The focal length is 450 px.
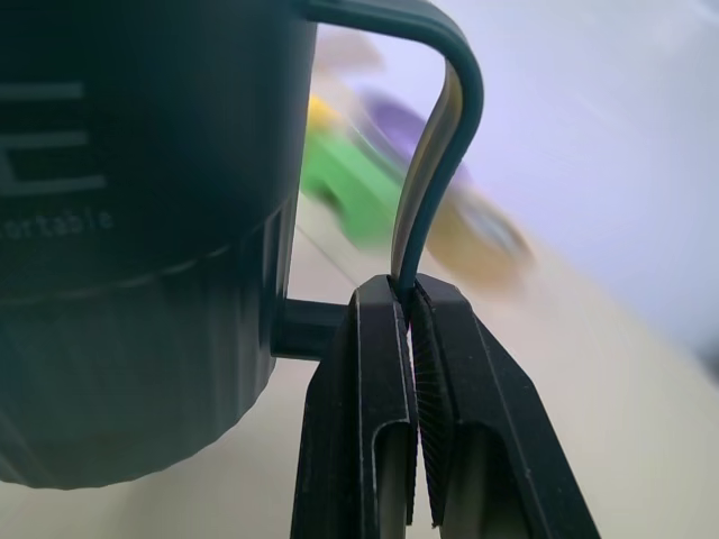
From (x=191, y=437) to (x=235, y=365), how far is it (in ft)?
0.07

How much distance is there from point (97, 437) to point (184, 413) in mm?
15

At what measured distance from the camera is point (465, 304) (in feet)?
0.25

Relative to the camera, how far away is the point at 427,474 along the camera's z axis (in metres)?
0.07

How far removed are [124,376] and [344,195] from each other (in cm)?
31.5

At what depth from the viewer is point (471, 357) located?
6.5cm

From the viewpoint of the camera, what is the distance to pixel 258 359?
0.315 ft

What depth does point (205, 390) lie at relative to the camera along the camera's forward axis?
8.7 centimetres

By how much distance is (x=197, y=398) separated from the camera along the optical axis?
0.285 feet

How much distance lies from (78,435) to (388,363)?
58mm

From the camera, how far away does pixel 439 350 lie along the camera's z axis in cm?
6.7

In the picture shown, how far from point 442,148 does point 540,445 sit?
0.04 metres

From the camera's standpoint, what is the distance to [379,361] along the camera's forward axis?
6.5 centimetres

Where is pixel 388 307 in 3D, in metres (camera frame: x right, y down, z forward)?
(0.006, 0.007, 0.077)

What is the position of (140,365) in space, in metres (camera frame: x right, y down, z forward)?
(-0.036, 0.016, 0.074)

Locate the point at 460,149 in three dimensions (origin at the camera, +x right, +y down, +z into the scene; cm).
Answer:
(1.7, -1.9, 6.9)

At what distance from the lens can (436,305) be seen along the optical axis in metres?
0.08

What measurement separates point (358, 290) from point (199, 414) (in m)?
0.04
